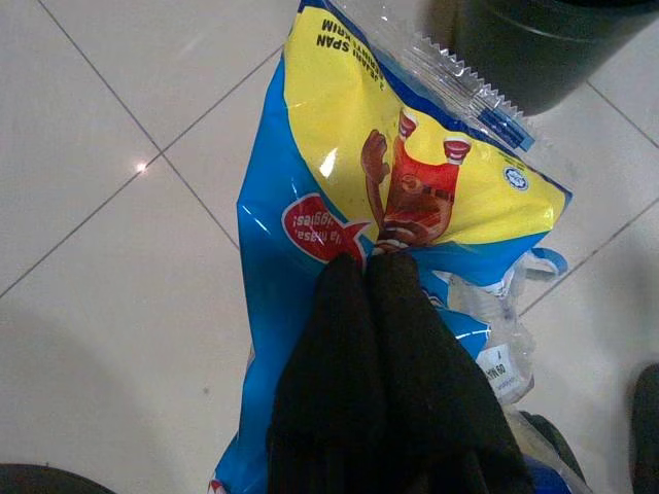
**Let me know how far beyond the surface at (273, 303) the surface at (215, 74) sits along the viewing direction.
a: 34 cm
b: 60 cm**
b

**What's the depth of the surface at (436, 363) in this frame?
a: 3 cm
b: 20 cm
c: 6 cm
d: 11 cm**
c

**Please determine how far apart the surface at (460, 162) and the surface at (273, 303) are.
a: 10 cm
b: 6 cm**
b

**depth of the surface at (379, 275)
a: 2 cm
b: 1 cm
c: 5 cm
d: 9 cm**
d

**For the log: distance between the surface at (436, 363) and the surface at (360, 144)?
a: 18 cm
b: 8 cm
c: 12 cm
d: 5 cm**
d

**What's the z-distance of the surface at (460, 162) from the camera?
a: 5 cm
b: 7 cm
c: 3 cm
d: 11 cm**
d

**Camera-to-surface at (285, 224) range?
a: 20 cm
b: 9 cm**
b

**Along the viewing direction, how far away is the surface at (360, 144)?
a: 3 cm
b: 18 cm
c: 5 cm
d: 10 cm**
d

